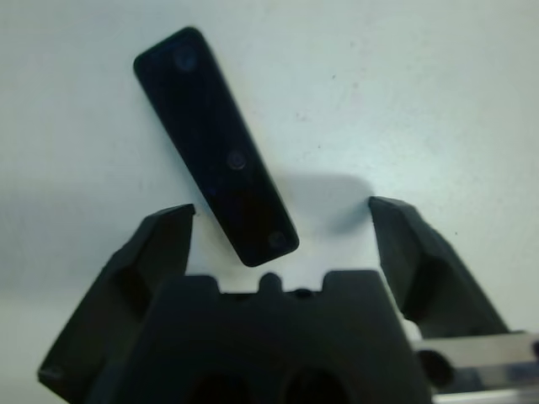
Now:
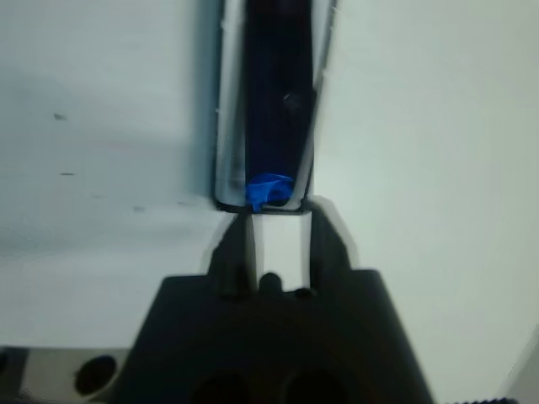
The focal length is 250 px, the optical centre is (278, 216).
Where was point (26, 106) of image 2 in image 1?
out of view
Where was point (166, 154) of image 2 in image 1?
out of view
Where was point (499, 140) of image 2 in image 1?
out of view
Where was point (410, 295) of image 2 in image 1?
out of view
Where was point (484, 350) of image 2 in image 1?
out of view
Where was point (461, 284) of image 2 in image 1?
out of view
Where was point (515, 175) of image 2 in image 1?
out of view
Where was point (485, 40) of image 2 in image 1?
out of view
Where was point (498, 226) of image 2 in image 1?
out of view
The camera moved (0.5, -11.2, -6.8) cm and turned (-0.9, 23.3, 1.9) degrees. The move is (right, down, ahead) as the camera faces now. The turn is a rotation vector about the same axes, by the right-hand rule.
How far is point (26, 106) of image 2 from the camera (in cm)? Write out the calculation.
Same point in image 1: out of view, so can't triangulate
Depth by eye ~ 9.8 cm
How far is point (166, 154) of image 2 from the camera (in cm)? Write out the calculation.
Same point in image 1: out of view, so can't triangulate
Depth by eye ~ 12.3 cm
